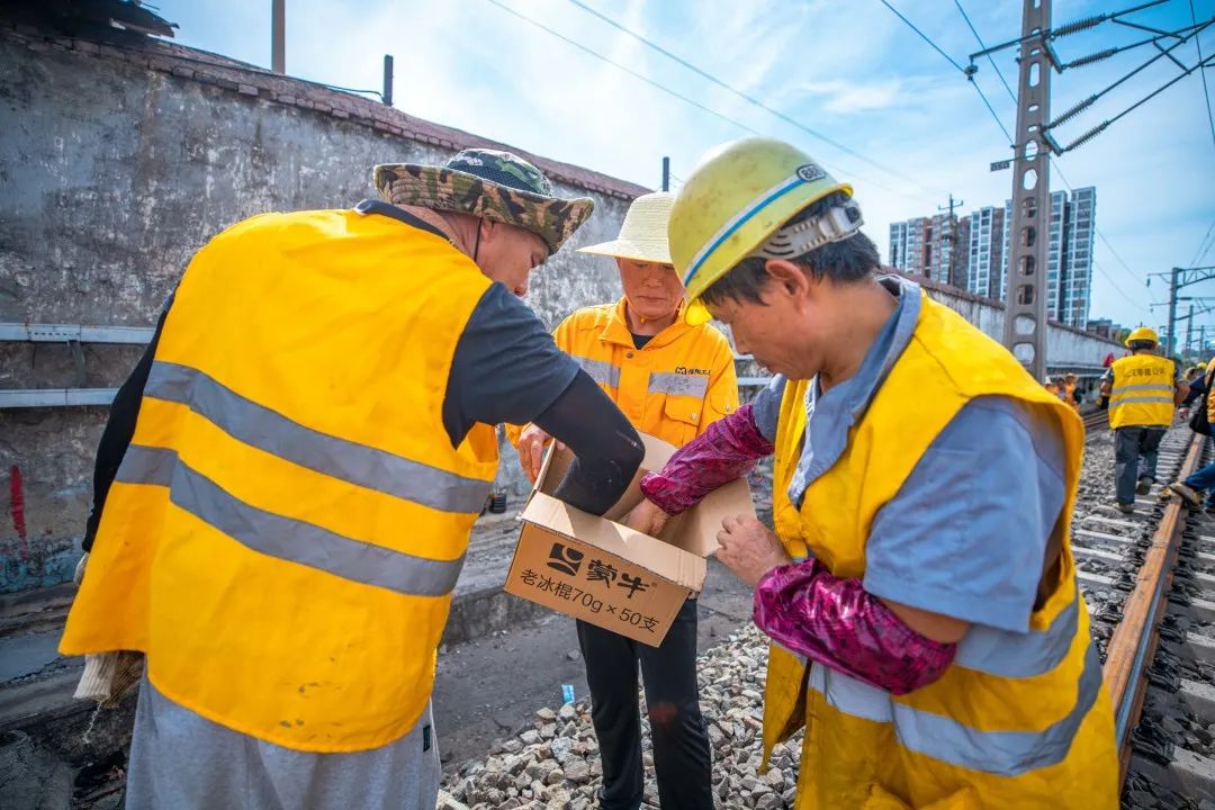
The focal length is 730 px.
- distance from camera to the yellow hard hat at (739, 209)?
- ~98.1 cm
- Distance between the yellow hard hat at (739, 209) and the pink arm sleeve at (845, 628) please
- ~55.4 cm
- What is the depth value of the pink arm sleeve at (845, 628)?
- ~90.5 cm
